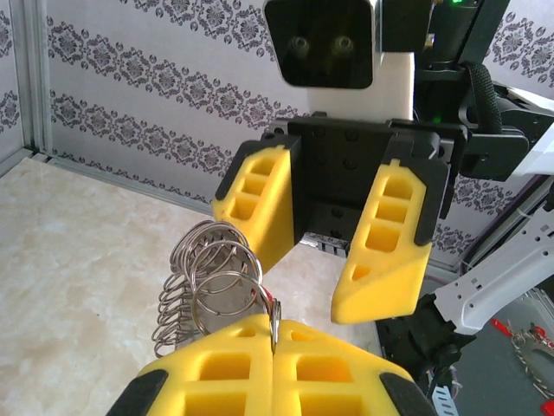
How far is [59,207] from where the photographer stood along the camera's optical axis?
0.581m

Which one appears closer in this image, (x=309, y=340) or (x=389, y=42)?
(x=309, y=340)

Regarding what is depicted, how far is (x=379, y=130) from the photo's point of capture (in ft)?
0.505

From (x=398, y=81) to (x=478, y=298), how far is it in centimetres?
41.2

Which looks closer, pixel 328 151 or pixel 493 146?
pixel 328 151

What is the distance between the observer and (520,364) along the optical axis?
67.7cm

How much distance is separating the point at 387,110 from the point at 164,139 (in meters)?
0.615

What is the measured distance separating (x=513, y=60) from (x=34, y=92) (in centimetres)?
86.9

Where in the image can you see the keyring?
(177, 299)

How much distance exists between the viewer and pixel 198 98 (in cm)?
65.0

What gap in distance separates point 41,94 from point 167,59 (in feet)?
0.866

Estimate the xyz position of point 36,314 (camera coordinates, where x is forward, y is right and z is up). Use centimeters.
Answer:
(43.7, -30.5, -13.4)

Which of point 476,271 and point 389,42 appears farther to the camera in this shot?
point 476,271

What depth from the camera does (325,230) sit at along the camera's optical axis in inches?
7.72

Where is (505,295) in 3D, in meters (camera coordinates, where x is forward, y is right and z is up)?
(0.434, 0.303, -0.110)

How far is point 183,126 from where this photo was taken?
68.5 centimetres

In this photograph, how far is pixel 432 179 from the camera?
129mm

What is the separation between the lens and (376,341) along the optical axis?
599 millimetres
